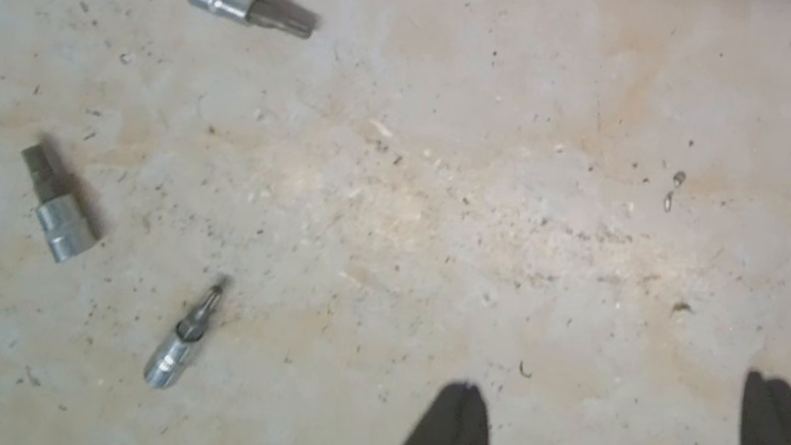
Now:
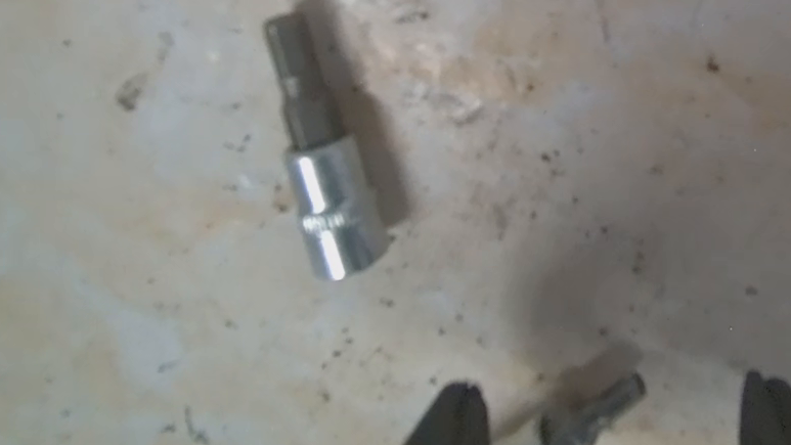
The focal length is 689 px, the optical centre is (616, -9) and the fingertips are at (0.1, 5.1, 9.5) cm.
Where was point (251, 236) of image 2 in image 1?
[41, 260]
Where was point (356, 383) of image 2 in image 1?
[102, 329]
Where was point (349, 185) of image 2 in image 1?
[65, 215]
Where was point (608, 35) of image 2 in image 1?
[168, 126]
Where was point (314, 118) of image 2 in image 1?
[46, 188]
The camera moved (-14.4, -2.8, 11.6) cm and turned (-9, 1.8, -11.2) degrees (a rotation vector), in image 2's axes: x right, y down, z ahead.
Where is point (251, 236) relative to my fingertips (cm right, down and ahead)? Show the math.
In image 1: (41, 260)
Lens distortion: small
Corrected for the turn = (41, 260) rotated by (9, -1.8, 11.2) degrees = (-6, 32)
Shift in x = -6 - 251 = -257 px
Pixels from centre = -6 - 616 = -622 px
Depth = (focal length × move right - pixels from centre × move ahead) / shift = (689 × (-14.4) - (-622) × 11.6) / (-257) = (-9921.6 - (-7215.2)) / (-257) = -2706.4 / (-257) = 10.5 cm
Right of the camera ≈ -5.6 cm
Down from the camera ≈ 3.5 cm
From the fingertips = (right, down, depth) - fingertips = (-5.6, 3.5, 10.5) - (0.1, 5.1, 9.5) = (-5.7, -1.6, 1.0) cm
Would closing now pinch that exact spot? no
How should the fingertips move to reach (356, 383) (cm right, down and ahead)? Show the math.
In image 1: (102, 329)
Lens distortion: small
Corrected for the turn = (102, 329) rotated by (9, -1.8, 11.2) degrees = (50, 108)
Shift in x = 50 - 356 = -306 px
Pixels from centre = 50 - 616 = -566 px
Depth = (focal length × move right - pixels from centre × move ahead) / shift = (689 × (-14.4) - (-566) × 11.6) / (-306) = (-9921.6 - (-6565.6)) / (-306) = -3356 / (-306) = 11.0 cm
Right of the camera ≈ -4.1 cm
Down from the camera ≈ 5.9 cm
From the fingertips = (right, down, depth) - fingertips = (-4.1, 5.9, 11.0) - (0.1, 5.1, 9.5) = (-4.2, 0.8, 1.5) cm
Would closing now pinch that exact spot? maybe
